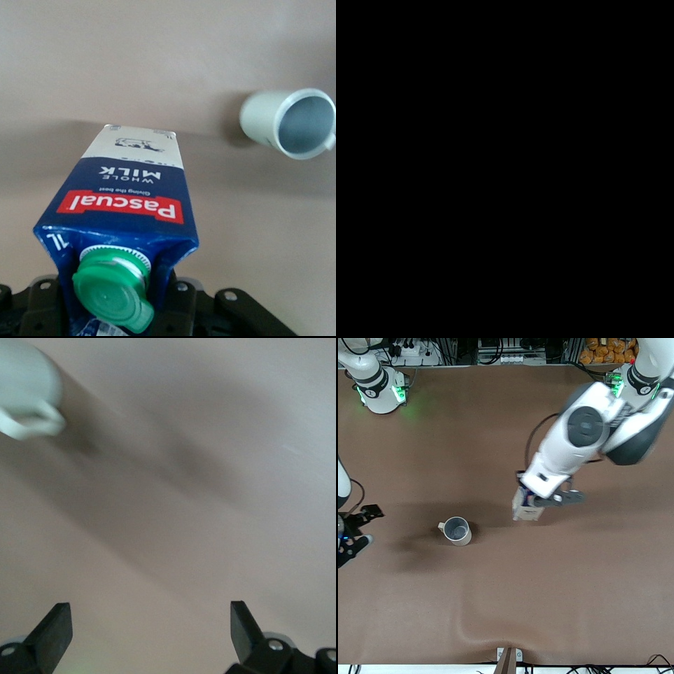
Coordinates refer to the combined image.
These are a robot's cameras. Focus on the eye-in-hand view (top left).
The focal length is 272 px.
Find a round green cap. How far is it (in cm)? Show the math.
Pixel: (113, 291)
Endpoints: (76, 272), (145, 295)
Span in pixels = √((145 − 76)² + (295 − 272)²) = 73 px
True span ≈ 2.9 cm
Distance from the camera = focal length × true span ÷ span in pixels = 272 × 2.9 ÷ 73 = 10.8 cm
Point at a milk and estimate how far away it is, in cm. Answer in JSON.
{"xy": [126, 203], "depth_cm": 12.6}
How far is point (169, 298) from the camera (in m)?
0.11
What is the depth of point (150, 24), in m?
0.36
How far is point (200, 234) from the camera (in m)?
0.47
